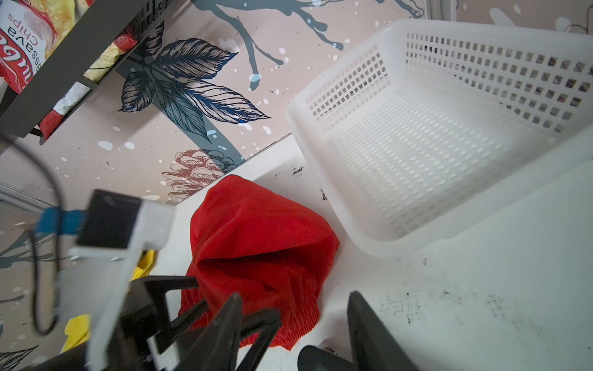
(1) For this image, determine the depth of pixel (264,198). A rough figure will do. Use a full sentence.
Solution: The distance from the camera to pixel (264,198) is 26cm.
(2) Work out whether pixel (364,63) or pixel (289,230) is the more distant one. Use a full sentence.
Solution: Comparing how far pixel (364,63) and pixel (289,230) are from the camera, the farther is pixel (364,63).
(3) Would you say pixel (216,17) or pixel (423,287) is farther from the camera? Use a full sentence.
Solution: Comparing pixel (216,17) with pixel (423,287), the object at greater depth is pixel (216,17).
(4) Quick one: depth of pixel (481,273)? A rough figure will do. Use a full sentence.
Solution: Relative to the camera, pixel (481,273) sits at a depth of 21cm.
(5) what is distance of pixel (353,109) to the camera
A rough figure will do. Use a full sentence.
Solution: The range from the camera to pixel (353,109) is 44cm.
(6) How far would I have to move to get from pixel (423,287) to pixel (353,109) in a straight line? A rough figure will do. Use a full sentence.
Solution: The direct distance between pixel (423,287) and pixel (353,109) works out to 33cm.
